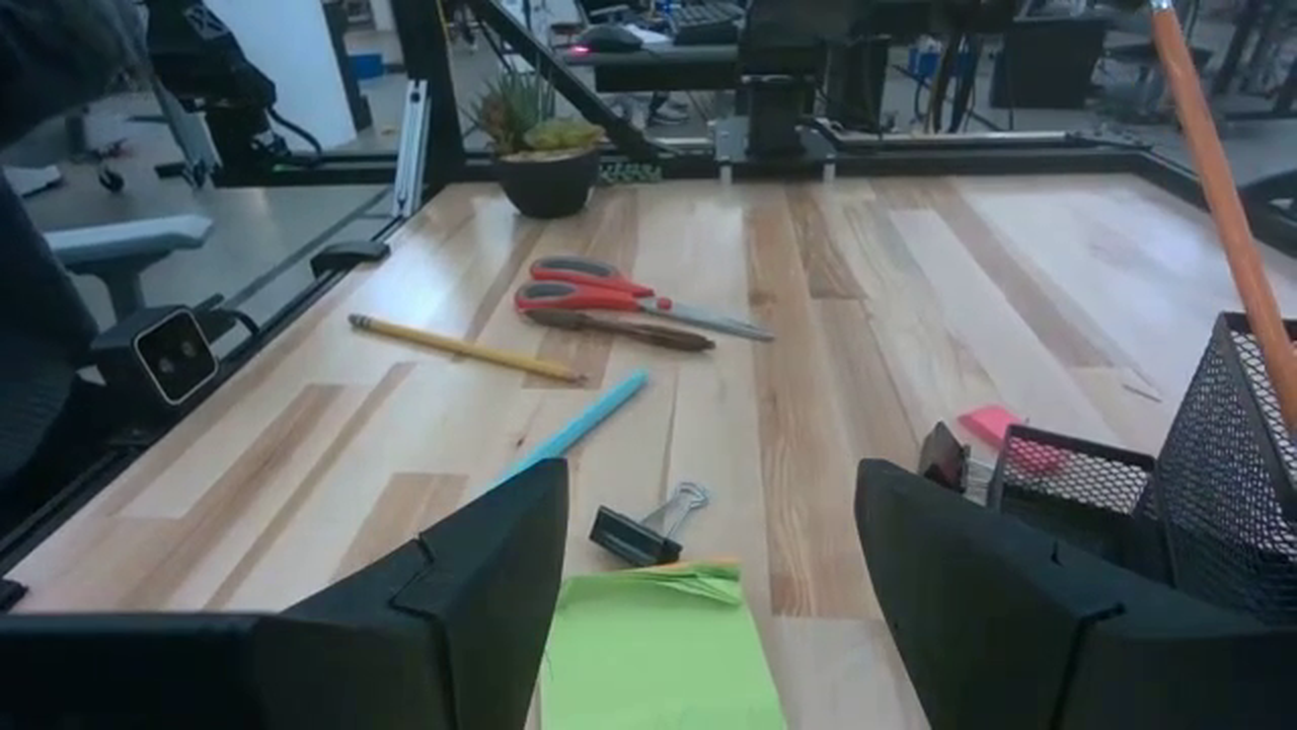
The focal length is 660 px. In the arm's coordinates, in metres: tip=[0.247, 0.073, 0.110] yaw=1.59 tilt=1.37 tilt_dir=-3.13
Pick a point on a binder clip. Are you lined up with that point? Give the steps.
Binder clip: at (623, 536)
Going straight down, the gripper lands: below the picture
Offset right in the picture ≈ -0.023 m
Offset up in the picture ≈ 0.103 m
Picture right, in the arm's axes = (cos(yaw), sin(yaw)) = (cos(1.59), sin(1.59)) = (-0.019, 1.000)
Picture up, in the arm's axes = (-sin(yaw), cos(yaw)) = (-1.000, -0.019)
Move = offset right × picture right + offset up × picture up = -0.023 × (-0.019, 1.000) + 0.103 × (-1.000, -0.019) = (-0.103, -0.025) m
Goal = tip + move = (0.247, 0.073) + (-0.103, -0.025) = (0.144, 0.048) m
Distance to move = √((-0.103)² + (-0.025)²) = 0.106 m
Lined up (within 0.02 m)? 0.106 ≥ 0.02, so no
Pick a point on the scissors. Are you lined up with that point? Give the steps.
Scissors: at (578, 282)
Going straight down, the gripper lands: below the picture
Offset right in the picture ≈ -0.063 m
Offset up in the picture ≈ 0.349 m
Picture right, in the arm's axes = (cos(yaw), sin(yaw)) = (cos(1.59), sin(1.59)) = (-0.019, 1.000)
Picture up, in the arm's axes = (-sin(yaw), cos(yaw)) = (-1.000, -0.019)
Move = offset right × picture right + offset up × picture up = -0.063 × (-0.019, 1.000) + 0.349 × (-1.000, -0.019) = (-0.348, -0.070) m
Goal = tip + move = (0.247, 0.073) + (-0.348, -0.070) = (-0.101, 0.003) m
Distance to move = √((-0.348)² + (-0.070)²) = 0.355 m
Lined up (within 0.02 m)? 0.355 ≥ 0.02, so no
